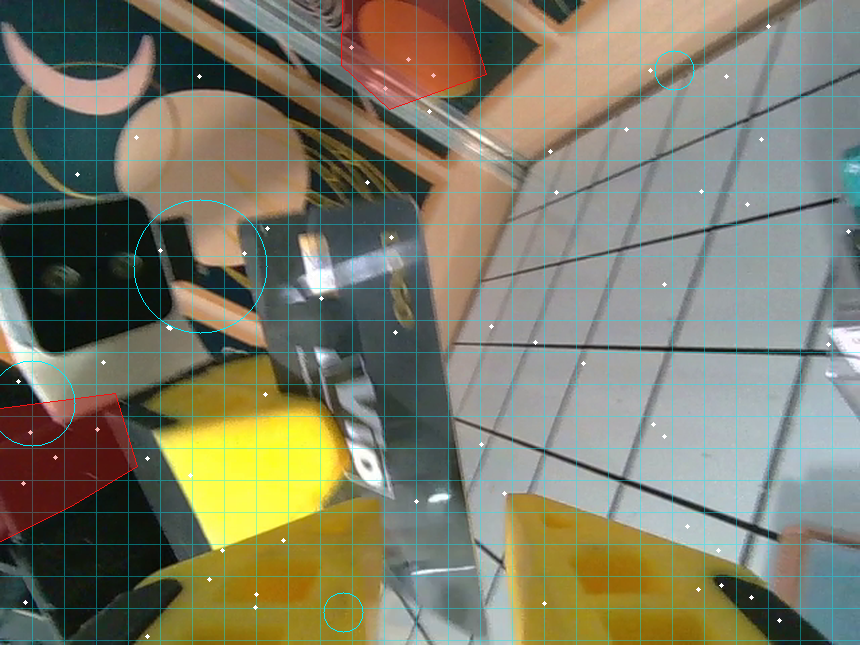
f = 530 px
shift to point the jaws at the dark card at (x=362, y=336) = left 0.015 m, up 0.027 m
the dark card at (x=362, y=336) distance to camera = 0.098 m
